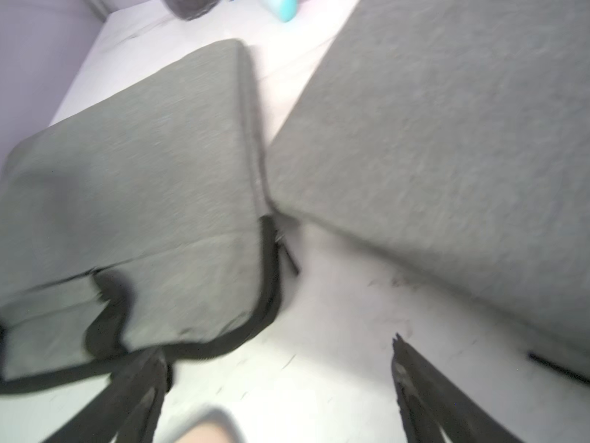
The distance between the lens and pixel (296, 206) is 182 millimetres.
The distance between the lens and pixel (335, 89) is 200 millimetres.
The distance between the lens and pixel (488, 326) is 160 millimetres.
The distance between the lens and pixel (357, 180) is 171 millimetres.
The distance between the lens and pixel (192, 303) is 172 millimetres.
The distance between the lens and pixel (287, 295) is 194 millimetres.
